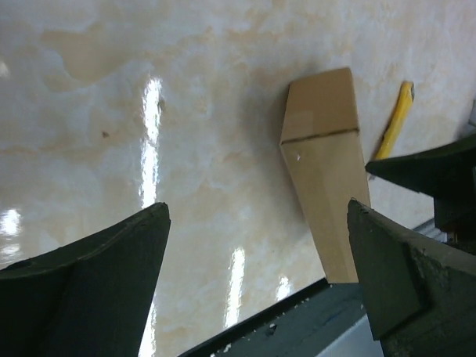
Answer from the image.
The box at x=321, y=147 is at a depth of 199 mm.
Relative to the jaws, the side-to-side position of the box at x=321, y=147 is 42 mm right.
